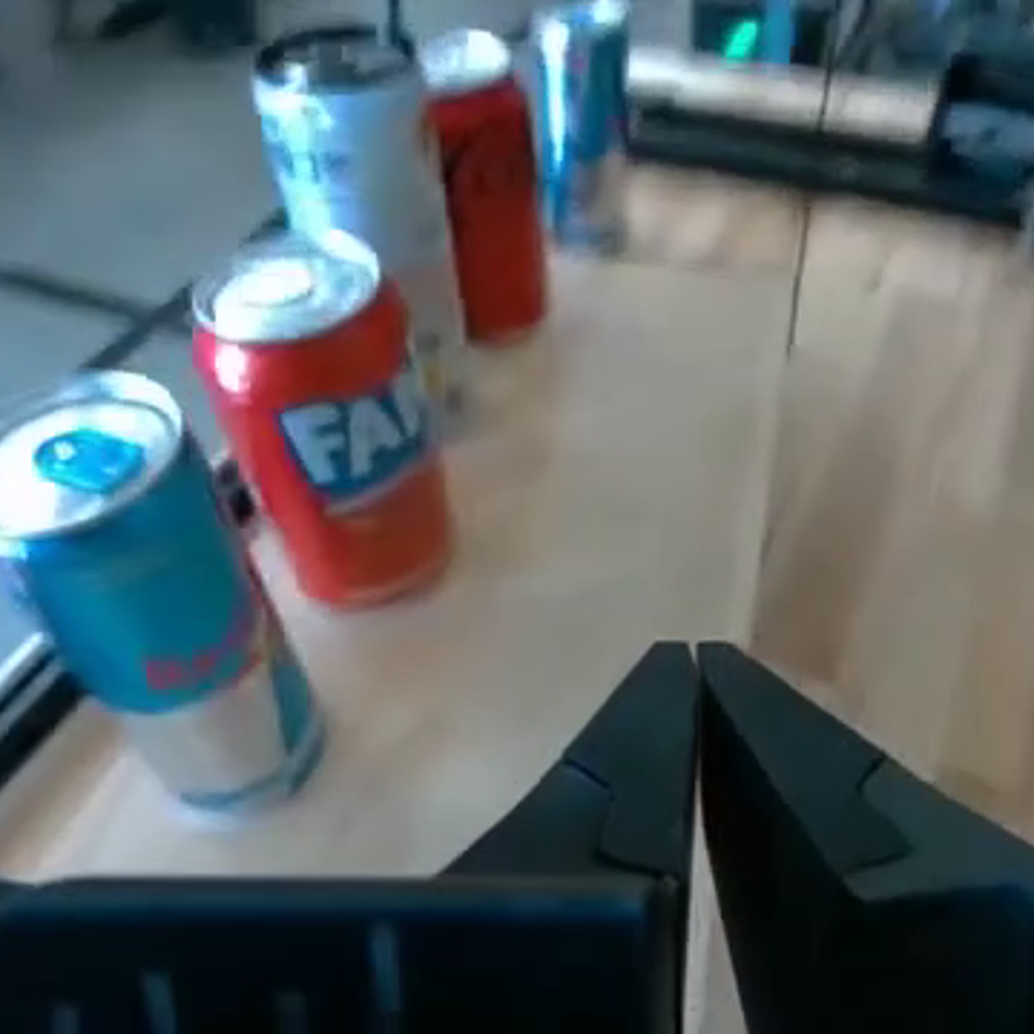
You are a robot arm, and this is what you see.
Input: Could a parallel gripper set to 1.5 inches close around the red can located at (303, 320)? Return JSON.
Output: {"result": false}
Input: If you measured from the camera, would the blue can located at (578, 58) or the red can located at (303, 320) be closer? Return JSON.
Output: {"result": "red can"}
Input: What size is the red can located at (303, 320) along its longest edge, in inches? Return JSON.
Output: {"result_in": 4.9}
